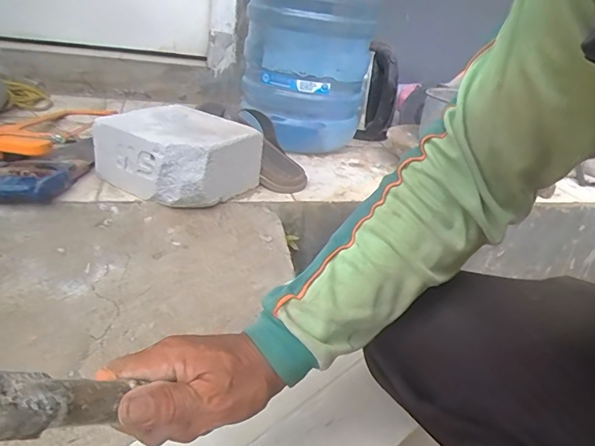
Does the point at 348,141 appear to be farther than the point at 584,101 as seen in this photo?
Yes

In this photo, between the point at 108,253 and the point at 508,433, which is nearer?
the point at 508,433

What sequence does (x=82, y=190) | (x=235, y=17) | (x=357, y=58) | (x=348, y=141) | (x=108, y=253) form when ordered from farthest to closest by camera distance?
(x=235, y=17) > (x=348, y=141) > (x=357, y=58) > (x=82, y=190) > (x=108, y=253)

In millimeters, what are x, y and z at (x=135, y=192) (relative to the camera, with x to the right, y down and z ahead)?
(-244, -47, 683)

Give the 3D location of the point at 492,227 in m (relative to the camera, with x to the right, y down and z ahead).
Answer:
(0.159, 0.004, 0.369)

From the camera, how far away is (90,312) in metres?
0.537

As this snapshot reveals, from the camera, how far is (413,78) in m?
1.298

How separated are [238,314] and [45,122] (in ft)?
1.992

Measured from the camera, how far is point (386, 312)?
0.374m

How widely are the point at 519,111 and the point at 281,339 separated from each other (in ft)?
0.767

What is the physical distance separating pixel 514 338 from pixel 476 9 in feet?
3.985

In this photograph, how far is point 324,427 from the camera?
0.492m

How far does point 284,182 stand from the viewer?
2.525ft

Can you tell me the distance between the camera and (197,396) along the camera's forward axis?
295 millimetres

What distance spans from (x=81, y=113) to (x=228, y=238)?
57.6 centimetres

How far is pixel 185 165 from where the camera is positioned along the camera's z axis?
0.637 meters

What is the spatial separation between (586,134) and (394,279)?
0.164m

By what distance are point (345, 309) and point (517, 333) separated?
154 mm

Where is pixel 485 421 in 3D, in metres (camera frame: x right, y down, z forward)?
(0.149, 0.158, 0.360)

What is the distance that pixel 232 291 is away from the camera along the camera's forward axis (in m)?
0.600

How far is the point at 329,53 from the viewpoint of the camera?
2.868 ft

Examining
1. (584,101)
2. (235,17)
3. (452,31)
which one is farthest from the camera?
(452,31)

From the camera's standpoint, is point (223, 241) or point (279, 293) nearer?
point (279, 293)
